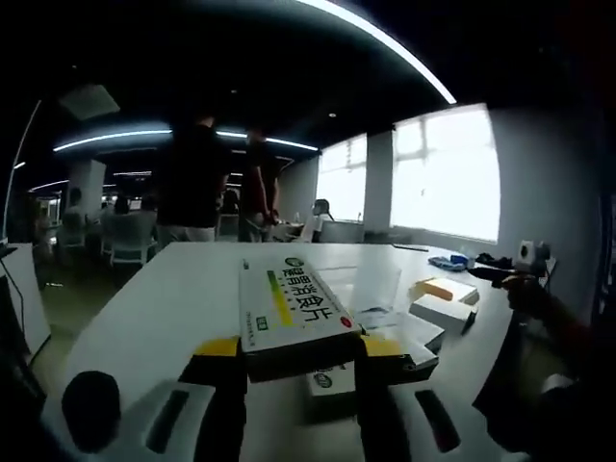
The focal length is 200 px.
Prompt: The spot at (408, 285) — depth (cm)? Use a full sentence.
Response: The spot at (408, 285) appears at a camera distance of 56.4 centimeters.

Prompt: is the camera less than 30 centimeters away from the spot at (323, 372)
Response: yes

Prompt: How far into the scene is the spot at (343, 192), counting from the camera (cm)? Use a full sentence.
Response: In this image, the depth of the spot at (343, 192) is roughly 439.6 centimeters.

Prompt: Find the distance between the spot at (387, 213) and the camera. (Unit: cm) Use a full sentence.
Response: The distance between the lens and the spot at (387, 213) is 325.8 centimeters.

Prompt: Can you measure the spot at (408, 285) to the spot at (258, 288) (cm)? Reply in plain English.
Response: Straight-line distance, the spot at (408, 285) to the spot at (258, 288): 56.3 centimeters.

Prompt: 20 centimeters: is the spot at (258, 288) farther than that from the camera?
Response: no

